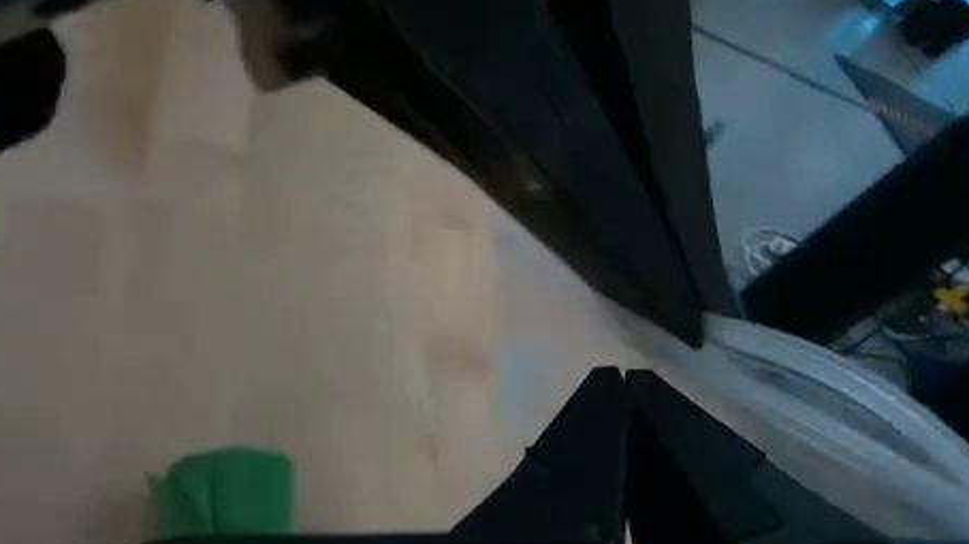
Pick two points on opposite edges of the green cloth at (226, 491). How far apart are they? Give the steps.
Real size ≈ 4.2 cm
Edge pixels: (155, 495), (293, 489)
Size in pixels = √((293 − 155)² + (495 − 489)²) = 138 px
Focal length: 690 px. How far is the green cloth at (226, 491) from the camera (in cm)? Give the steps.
Depth = focal length × real size / size in pixels = 690 × 4.2 / 138 = 21.0 cm
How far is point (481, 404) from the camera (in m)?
0.336
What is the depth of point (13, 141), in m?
0.100
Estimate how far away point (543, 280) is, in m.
0.412
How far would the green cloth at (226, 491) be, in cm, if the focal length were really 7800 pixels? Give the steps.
Depth = focal length × real size / size in pixels = 7800 × 4.2 / 138 = 237.4 cm
